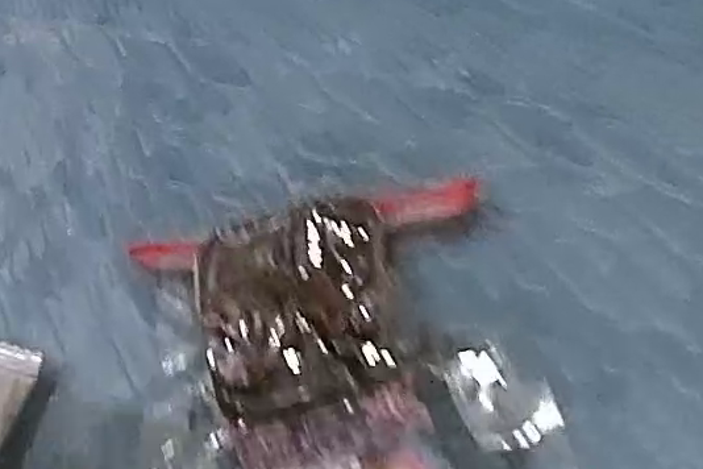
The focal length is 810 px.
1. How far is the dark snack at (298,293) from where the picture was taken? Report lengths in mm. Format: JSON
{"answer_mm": 155}
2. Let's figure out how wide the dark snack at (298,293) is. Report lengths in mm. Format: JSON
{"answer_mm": 39}
